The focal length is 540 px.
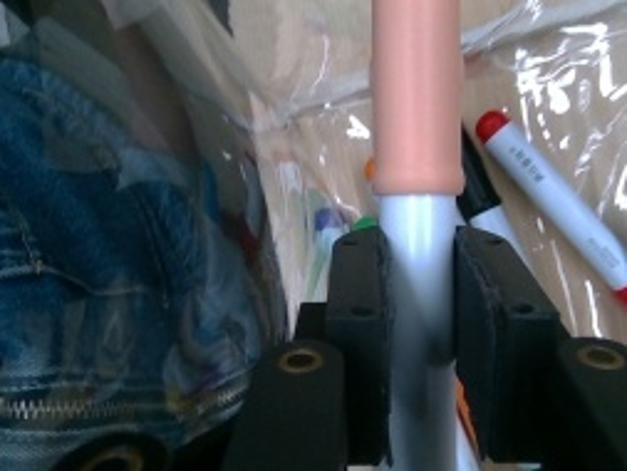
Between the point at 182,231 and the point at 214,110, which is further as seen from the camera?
the point at 182,231

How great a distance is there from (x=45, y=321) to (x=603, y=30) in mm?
252

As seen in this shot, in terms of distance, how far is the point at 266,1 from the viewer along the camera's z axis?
0.253m

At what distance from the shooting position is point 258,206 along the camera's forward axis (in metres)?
0.254

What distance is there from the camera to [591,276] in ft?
0.714

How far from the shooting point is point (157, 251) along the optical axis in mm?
278

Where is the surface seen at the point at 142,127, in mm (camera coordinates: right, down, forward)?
(-94, -60, 312)

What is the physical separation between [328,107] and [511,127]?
8.1 cm

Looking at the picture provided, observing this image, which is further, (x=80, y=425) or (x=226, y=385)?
(x=226, y=385)

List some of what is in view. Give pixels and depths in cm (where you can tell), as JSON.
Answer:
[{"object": "peach cap", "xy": [417, 73]}, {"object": "red-capped marker", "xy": [551, 206], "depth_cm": 21.2}]

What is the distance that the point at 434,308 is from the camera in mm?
87

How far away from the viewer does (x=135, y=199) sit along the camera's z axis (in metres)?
0.288

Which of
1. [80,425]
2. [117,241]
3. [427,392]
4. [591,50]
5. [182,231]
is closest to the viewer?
[427,392]

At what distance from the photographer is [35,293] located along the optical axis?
0.683ft

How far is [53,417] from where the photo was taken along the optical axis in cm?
19.0

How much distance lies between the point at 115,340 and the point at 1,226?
6.0cm

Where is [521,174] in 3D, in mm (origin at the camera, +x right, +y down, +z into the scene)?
(86, -25, 214)

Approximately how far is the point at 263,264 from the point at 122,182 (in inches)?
3.68
